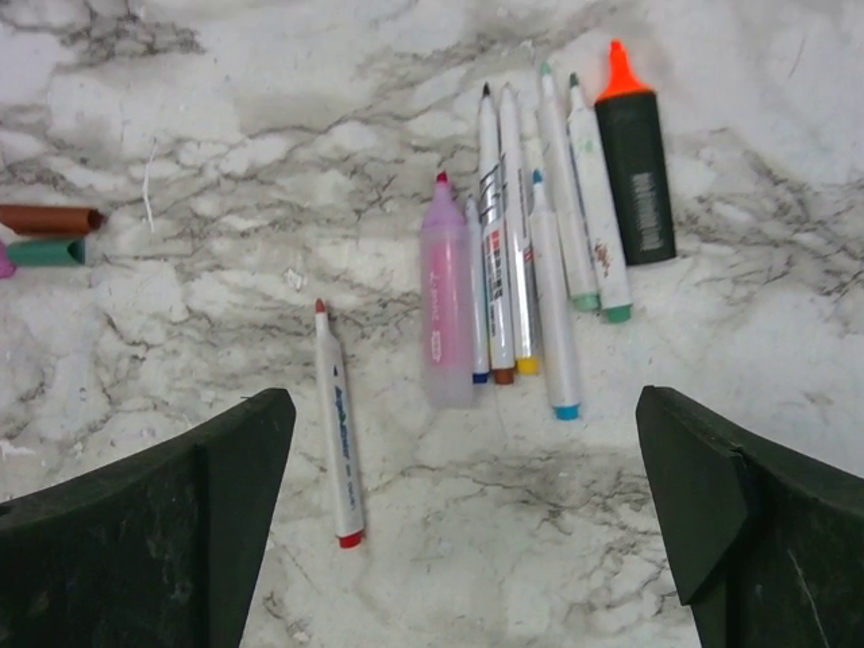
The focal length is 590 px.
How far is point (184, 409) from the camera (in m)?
0.27
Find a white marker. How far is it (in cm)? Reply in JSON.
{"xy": [554, 131], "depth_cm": 25.6}
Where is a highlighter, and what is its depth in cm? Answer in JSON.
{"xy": [625, 104], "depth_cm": 25.0}
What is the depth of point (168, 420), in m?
0.27
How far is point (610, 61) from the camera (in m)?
0.26
